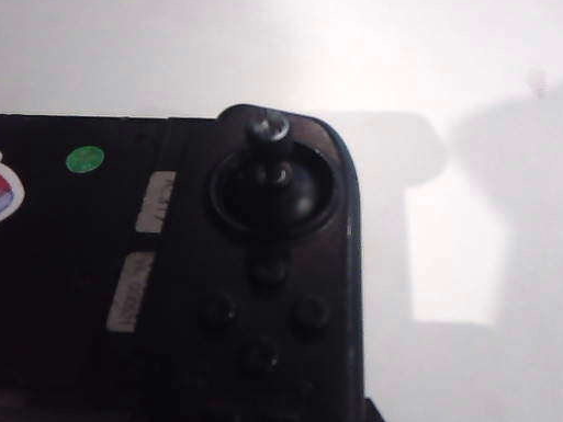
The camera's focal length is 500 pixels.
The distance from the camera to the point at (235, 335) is 9 cm.
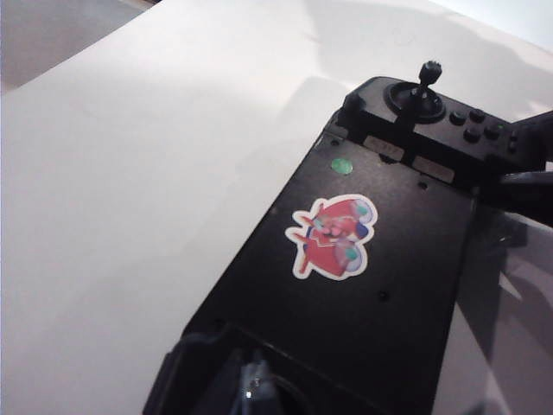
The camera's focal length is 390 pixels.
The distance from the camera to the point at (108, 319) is 15 cm.
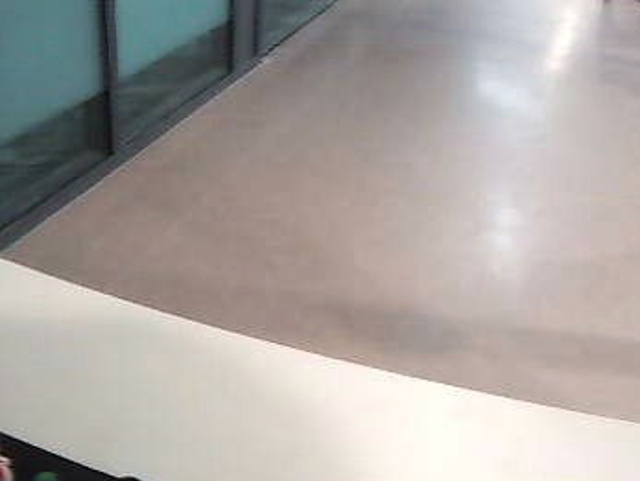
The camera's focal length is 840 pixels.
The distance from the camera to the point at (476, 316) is 195 cm.
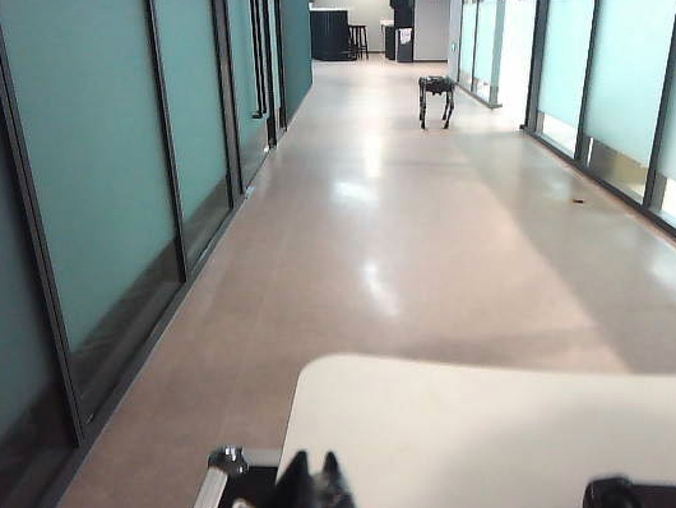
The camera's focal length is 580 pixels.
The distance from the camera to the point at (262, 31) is 409 cm.
